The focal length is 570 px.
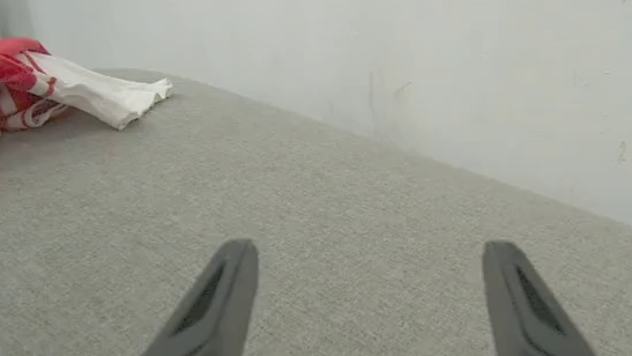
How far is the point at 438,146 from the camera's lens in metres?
0.598

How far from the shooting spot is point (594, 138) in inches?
19.05

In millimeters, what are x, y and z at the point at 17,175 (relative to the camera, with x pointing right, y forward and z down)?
(-175, 357, -1)

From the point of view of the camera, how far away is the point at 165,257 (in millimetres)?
272

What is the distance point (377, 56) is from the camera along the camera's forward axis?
616 millimetres

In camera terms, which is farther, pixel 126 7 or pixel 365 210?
pixel 126 7

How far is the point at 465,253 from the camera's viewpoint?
28.1 cm

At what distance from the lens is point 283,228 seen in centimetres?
29.7

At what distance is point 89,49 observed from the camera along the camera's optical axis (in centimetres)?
100.3

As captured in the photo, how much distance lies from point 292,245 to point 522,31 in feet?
1.102

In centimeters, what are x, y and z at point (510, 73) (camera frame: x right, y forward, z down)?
(18.0, 52.0, -9.7)

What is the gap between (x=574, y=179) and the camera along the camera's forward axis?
1.660 feet

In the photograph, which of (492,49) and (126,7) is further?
(126,7)

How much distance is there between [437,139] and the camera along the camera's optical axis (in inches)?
23.45

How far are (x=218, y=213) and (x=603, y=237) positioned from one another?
0.215m

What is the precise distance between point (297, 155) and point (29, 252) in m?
0.179

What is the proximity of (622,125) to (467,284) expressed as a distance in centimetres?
30.0

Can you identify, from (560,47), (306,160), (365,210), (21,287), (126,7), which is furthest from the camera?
(126,7)

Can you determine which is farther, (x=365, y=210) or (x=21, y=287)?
(x=365, y=210)

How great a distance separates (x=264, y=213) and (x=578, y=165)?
0.329 m

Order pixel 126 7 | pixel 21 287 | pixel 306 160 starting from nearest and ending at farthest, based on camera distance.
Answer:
pixel 21 287, pixel 306 160, pixel 126 7

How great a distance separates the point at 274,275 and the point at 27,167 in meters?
0.196

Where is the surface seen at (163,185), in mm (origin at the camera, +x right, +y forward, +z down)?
(-87, 344, 5)
